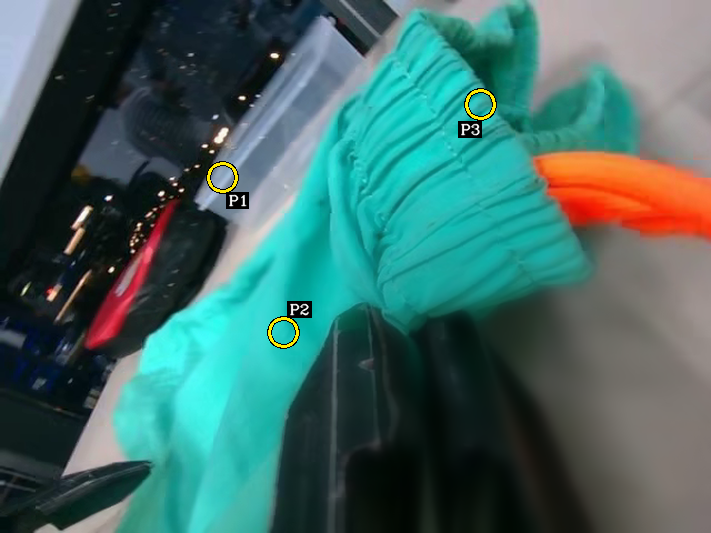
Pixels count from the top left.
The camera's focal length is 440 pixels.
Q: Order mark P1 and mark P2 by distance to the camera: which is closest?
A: Mark P2
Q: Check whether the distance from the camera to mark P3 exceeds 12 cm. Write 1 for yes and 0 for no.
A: 0
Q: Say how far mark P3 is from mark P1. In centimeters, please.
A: 39.5 cm
